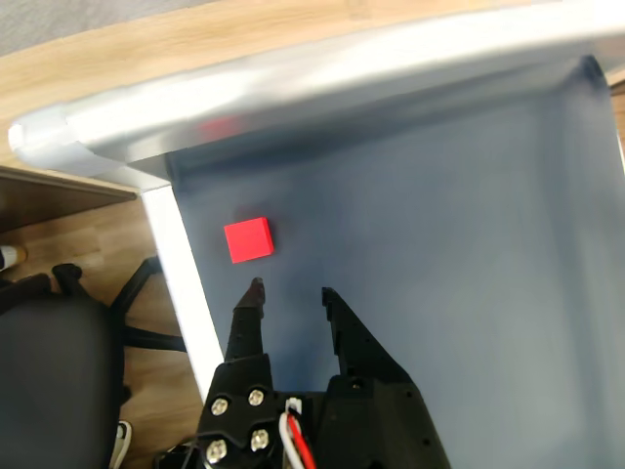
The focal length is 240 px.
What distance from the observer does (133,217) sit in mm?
961

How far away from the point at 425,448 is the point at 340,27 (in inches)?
13.05

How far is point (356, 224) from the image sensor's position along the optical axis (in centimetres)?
23.6

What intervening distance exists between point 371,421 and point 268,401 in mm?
33

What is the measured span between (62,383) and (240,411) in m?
0.89

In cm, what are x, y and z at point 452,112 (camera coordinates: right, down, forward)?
(15.0, -12.3, 24.3)

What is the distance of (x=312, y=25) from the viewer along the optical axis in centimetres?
24.8

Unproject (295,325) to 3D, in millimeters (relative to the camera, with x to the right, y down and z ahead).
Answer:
(-10, 88, 230)

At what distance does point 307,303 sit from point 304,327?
0.02 m

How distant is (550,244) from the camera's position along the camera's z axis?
0.25 m

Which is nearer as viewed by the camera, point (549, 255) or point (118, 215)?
point (549, 255)

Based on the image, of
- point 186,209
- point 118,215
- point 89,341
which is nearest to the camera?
point 186,209

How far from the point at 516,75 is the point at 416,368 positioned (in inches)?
12.48

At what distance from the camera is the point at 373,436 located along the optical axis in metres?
0.07

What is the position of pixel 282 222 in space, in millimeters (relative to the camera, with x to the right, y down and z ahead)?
(-22, -11, 230)

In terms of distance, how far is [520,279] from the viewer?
9.60 inches

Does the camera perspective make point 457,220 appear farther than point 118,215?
No

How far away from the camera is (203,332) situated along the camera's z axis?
0.698ft

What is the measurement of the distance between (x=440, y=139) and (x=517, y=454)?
1.086 feet

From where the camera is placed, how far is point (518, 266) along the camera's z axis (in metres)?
0.24

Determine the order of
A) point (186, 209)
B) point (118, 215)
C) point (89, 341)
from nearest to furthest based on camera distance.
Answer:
point (186, 209) → point (89, 341) → point (118, 215)

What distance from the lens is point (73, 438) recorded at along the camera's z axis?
1.944 feet

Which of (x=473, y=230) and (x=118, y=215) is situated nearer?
(x=473, y=230)
